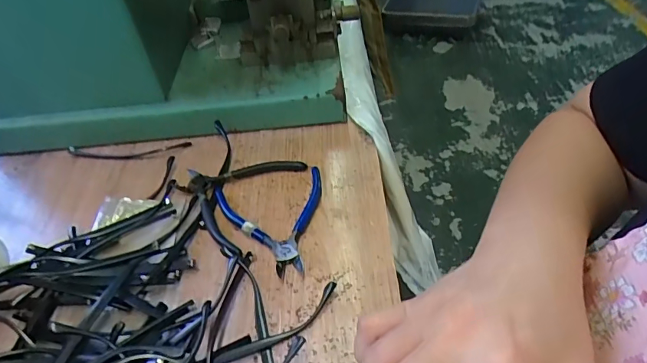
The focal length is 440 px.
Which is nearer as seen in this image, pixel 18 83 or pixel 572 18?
pixel 18 83

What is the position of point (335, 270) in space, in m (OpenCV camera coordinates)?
(0.010, 0.074, 0.367)

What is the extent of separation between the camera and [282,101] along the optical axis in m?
0.482

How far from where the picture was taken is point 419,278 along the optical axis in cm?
49.5

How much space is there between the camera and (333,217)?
40.6 centimetres

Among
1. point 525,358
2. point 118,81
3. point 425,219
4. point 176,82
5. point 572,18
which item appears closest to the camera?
point 525,358

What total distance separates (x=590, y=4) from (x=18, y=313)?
2.598 m

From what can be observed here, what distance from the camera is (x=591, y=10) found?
215.0cm

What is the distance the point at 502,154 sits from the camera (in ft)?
4.923

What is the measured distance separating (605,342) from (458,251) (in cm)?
104.3

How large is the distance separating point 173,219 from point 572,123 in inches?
13.89

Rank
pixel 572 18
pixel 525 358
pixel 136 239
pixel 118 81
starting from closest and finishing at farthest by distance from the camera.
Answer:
1. pixel 525 358
2. pixel 136 239
3. pixel 118 81
4. pixel 572 18

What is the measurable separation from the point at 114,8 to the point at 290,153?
20.9 cm

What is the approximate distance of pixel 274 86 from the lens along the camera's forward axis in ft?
1.618

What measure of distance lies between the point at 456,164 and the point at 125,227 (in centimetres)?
127.9

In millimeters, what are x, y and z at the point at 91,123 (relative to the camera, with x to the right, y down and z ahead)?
(-262, -65, 502)

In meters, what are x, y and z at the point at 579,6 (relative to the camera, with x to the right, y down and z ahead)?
(1.267, -0.868, 2.203)

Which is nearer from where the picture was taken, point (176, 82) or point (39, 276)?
point (39, 276)

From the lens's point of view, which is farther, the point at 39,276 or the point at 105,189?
the point at 105,189

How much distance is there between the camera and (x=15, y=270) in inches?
13.72

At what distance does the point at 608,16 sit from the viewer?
2.072m

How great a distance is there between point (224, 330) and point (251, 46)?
1.060 feet

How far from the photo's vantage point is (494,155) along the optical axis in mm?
1511
